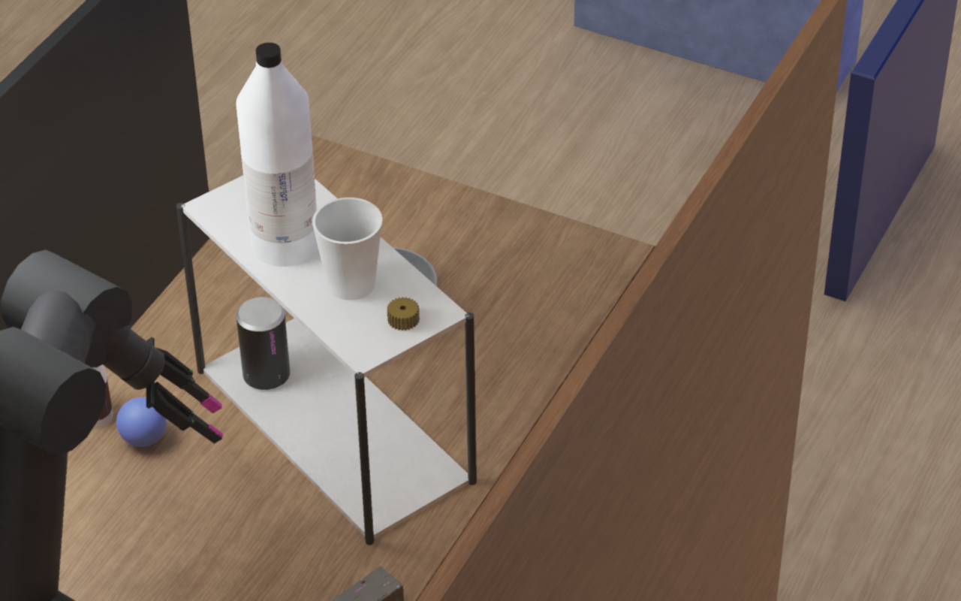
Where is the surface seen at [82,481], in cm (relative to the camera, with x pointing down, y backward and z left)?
(24.1, -318.4, 53.1)

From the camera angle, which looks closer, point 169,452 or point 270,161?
point 270,161

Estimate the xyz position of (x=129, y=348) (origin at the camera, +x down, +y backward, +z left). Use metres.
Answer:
(0.059, -2.919, 0.429)

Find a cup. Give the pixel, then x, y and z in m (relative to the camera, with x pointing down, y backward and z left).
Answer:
(348, 246), at (-0.066, -2.910, 0.161)

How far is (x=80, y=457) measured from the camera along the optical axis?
321.5 centimetres

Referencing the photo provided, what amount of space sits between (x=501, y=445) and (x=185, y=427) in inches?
18.33

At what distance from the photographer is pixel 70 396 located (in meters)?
2.646

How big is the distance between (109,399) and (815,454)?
1.492 meters

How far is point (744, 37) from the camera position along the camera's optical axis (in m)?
4.966

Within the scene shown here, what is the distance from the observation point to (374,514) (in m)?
3.125

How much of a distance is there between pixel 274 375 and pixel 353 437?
0.477 feet

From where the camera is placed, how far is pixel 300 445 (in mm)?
3216

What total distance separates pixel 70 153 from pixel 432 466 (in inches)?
29.66

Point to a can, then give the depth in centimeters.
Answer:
[263,343], 322.5 centimeters

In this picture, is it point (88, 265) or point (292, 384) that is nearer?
point (292, 384)

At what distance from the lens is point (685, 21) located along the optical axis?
16.445 feet

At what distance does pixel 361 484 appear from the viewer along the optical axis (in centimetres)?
302.4

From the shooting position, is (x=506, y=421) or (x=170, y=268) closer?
(x=506, y=421)

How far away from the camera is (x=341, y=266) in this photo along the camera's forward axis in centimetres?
294.0
